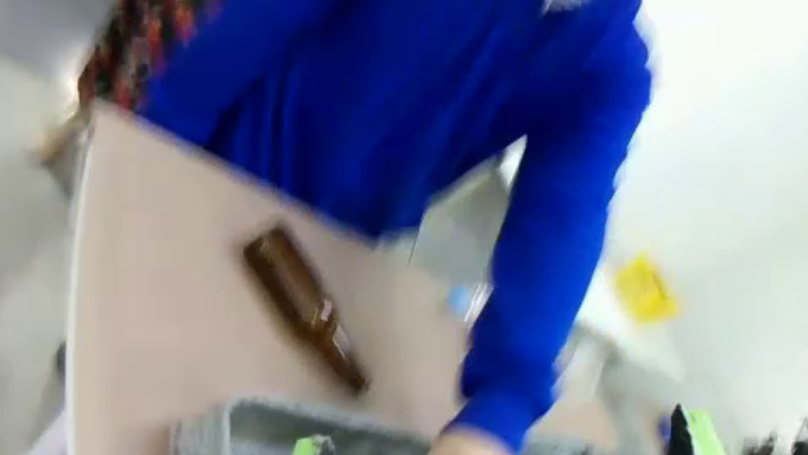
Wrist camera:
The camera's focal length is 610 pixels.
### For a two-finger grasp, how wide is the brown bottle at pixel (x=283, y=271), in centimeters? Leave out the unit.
5.1

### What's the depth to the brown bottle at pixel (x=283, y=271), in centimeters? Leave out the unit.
59.8

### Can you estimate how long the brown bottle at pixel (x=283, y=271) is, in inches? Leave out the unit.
7.5

